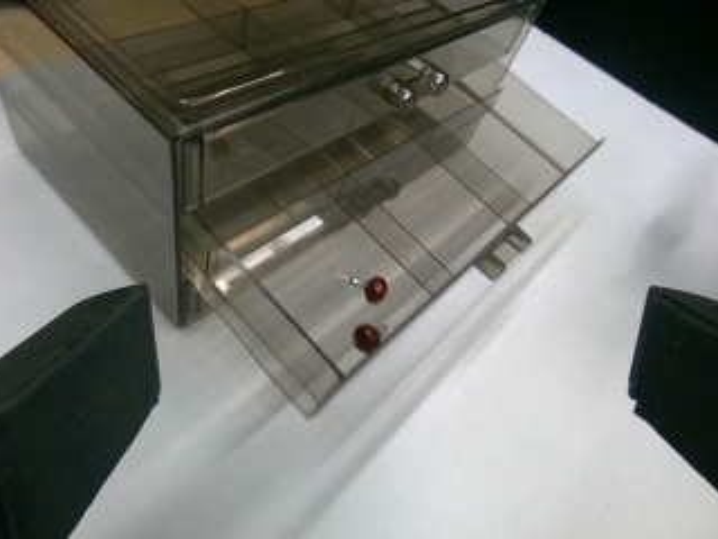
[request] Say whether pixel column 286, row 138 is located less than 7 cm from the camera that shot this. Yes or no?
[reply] no
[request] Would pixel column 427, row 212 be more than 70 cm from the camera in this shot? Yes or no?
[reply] no
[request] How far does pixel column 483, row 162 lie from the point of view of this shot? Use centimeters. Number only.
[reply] 33.2
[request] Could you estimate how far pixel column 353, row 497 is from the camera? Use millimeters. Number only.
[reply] 191
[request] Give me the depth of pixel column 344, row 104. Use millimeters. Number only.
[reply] 181
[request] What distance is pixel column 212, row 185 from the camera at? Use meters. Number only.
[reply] 0.151
